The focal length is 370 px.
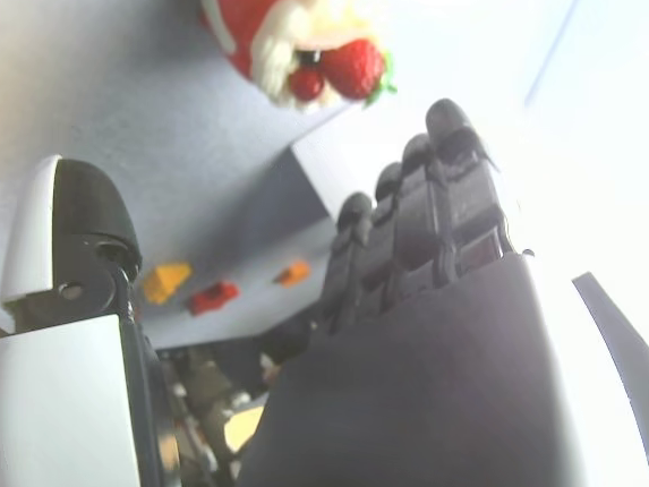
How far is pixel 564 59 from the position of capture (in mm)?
333

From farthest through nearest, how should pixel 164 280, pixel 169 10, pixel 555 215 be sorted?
pixel 164 280 > pixel 555 215 > pixel 169 10

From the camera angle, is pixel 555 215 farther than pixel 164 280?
No

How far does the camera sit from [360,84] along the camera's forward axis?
139 millimetres

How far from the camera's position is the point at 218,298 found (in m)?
0.458

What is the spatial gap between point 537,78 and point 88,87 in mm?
398

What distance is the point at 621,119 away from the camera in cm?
32.3

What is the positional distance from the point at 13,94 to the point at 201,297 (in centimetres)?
32.5

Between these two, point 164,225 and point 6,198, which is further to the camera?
point 164,225

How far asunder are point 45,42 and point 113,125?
0.161 ft

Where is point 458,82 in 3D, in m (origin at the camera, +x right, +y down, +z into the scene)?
(0.088, -0.107, 0.244)

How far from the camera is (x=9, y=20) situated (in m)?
0.128

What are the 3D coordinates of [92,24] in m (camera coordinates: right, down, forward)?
(-0.084, -0.080, 0.142)

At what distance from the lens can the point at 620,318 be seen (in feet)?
1.648

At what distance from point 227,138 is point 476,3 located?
0.179 meters

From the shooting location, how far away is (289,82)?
5.62 inches

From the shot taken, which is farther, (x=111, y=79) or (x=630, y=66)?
(x=630, y=66)

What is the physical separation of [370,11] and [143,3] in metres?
0.085

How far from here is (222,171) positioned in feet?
0.854

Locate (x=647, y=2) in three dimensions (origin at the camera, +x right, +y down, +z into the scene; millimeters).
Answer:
(227, -170, 244)

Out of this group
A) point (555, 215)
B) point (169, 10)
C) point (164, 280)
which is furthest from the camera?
point (164, 280)

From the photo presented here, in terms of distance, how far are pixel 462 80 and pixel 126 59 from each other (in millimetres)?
194

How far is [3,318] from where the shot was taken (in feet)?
0.951
